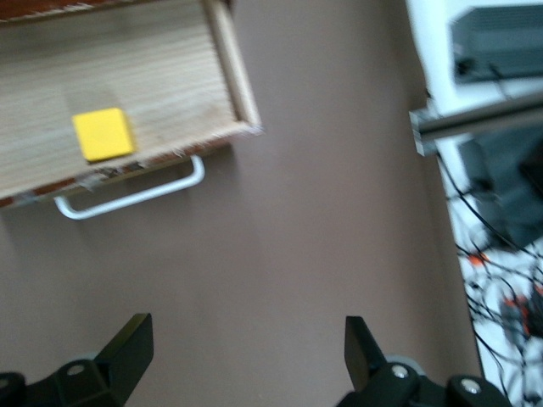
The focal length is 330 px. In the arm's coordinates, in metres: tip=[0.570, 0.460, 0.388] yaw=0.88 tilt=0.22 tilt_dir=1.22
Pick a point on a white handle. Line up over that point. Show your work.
White handle: pixel (195, 178)
Going straight down, the gripper lands at: (217, 231)
Gap right in the image ≈ -0.030 m
Gap up in the image ≈ 0.082 m
Image right, in the arm's axes = (cos(yaw), sin(yaw)) = (cos(0.88), sin(0.88)) = (0.637, 0.771)
Image up, in the arm's axes = (-sin(yaw), cos(yaw)) = (-0.771, 0.637)
Move = gap right * image right + gap up * image up = -0.030 * (0.637, 0.771) + 0.082 * (-0.771, 0.637) = (-0.082, 0.029) m
Goal = tip + move = (0.570, 0.460) + (-0.082, 0.029) = (0.488, 0.489) m
Length of the move = sqrt((-0.082)^2 + 0.029^2) = 0.087 m
Lined up to begin with (within 0.02 m)? 0.087 >= 0.02, so no
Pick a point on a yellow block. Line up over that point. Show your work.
Yellow block: pixel (104, 135)
Going straight down, the gripper lands at: (217, 231)
Gap right in the image ≈ -0.120 m
Gap up in the image ≈ 0.125 m
Image right, in the arm's axes = (cos(yaw), sin(yaw)) = (cos(0.88), sin(0.88)) = (0.637, 0.771)
Image up, in the arm's axes = (-sin(yaw), cos(yaw)) = (-0.771, 0.637)
Move = gap right * image right + gap up * image up = -0.120 * (0.637, 0.771) + 0.125 * (-0.771, 0.637) = (-0.173, -0.013) m
Goal = tip + move = (0.570, 0.460) + (-0.173, -0.013) = (0.397, 0.447) m
Length of the move = sqrt((-0.173)^2 + (-0.013)^2) = 0.173 m
Lined up to begin with (within 0.02 m)? 0.173 >= 0.02, so no
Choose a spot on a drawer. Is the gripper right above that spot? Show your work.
Drawer: pixel (161, 61)
Going straight down, the gripper lands at: (217, 231)
Gap right in the image ≈ -0.067 m
Gap up in the image ≈ 0.222 m
Image right, in the arm's axes = (cos(yaw), sin(yaw)) = (cos(0.88), sin(0.88)) = (0.637, 0.771)
Image up, in the arm's axes = (-sin(yaw), cos(yaw)) = (-0.771, 0.637)
Move = gap right * image right + gap up * image up = -0.067 * (0.637, 0.771) + 0.222 * (-0.771, 0.637) = (-0.214, 0.090) m
Goal = tip + move = (0.570, 0.460) + (-0.214, 0.090) = (0.356, 0.550) m
Length of the move = sqrt((-0.214)^2 + 0.090^2) = 0.232 m
Lined up (within 0.02 m)? 0.232 >= 0.02, so no
